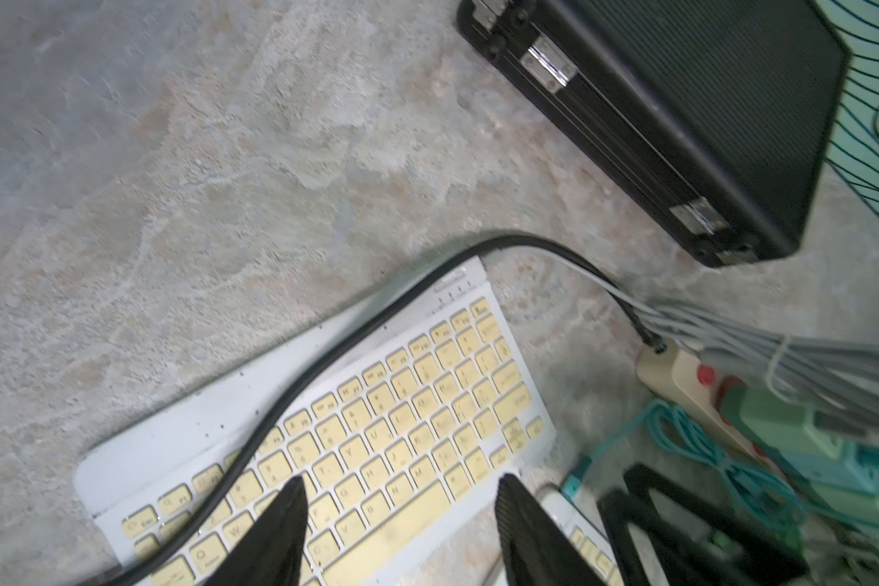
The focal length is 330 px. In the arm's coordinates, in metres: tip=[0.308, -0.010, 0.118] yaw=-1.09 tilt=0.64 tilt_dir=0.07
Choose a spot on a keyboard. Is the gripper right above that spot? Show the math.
Keyboard: at (400, 437)
Spot straight below the gripper: (351, 406)
Gap right in the picture ≈ 0.032 m
Gap up in the picture ≈ -0.020 m
Picture right, in the arm's axes = (cos(yaw), sin(yaw)) = (cos(-1.09), sin(-1.09)) = (0.462, -0.887)
Picture up, in the arm's axes = (-sin(yaw), cos(yaw)) = (0.887, 0.462)
Move = gap right × picture right + gap up × picture up = 0.032 × (0.462, -0.887) + (-0.020) × (0.887, 0.462) = (-0.003, -0.038) m
Goal = tip + move = (0.308, -0.010) + (-0.003, -0.038) = (0.305, -0.048) m
Distance to move = √((-0.003)² + (-0.038)²) = 0.038 m
Lined up (within 0.02 m)? 0.038 ≥ 0.02, so no
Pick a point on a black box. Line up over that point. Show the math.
Black box: at (691, 90)
Spot straight below the gripper: (351, 406)
Gap right in the picture ≈ 0.219 m
Gap up in the picture ≈ 0.193 m
Picture right, in the arm's axes = (cos(yaw), sin(yaw)) = (cos(-1.09), sin(-1.09)) = (0.462, -0.887)
Picture up, in the arm's axes = (-sin(yaw), cos(yaw)) = (0.887, 0.462)
Move = gap right × picture right + gap up × picture up = 0.219 × (0.462, -0.887) + 0.193 × (0.887, 0.462) = (0.272, -0.105) m
Goal = tip + move = (0.308, -0.010) + (0.272, -0.105) = (0.580, -0.115) m
Distance to move = √(0.272² + (-0.105)²) = 0.292 m
Lined up before moving (within 0.02 m)? 0.292 ≥ 0.02, so no
